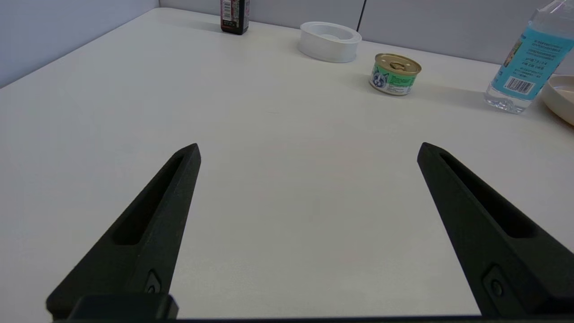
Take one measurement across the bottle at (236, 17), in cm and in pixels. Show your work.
Actual span ≈ 4.8 cm
Edge pixels: (220, 17), (248, 17)
Span in pixels = 248 - 220 = 28 px
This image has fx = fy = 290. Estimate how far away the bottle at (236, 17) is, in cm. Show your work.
Distance = focal length * actual span / span in pixels = 290 * 4.8 / 28 = 49.7 cm
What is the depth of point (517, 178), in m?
0.303
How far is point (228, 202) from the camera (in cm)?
22.7
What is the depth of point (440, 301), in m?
0.188
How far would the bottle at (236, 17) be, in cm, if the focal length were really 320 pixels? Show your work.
Distance = focal length * actual span / span in pixels = 320 * 4.8 / 28 = 54.9 cm
